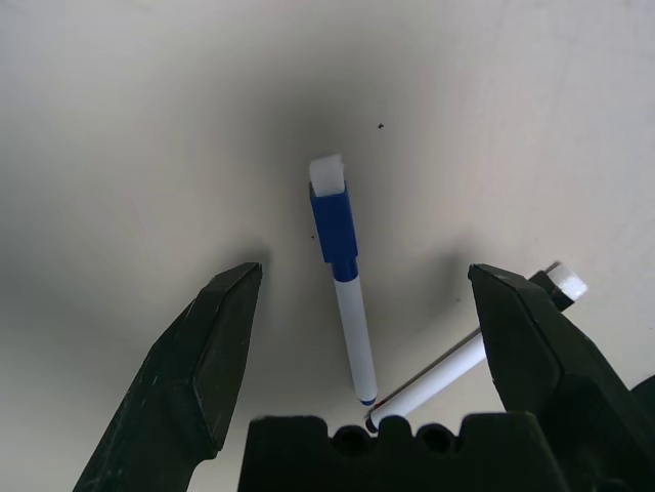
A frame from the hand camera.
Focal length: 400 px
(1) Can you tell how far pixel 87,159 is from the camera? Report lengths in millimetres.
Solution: around 113 millimetres
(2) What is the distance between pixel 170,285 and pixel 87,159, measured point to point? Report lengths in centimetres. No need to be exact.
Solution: around 5 centimetres
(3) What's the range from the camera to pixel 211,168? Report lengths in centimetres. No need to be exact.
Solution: around 12 centimetres
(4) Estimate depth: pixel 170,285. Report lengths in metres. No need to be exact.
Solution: around 0.14 metres
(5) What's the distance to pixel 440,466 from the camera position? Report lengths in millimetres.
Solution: around 56 millimetres
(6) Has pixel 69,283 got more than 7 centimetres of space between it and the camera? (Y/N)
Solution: Y
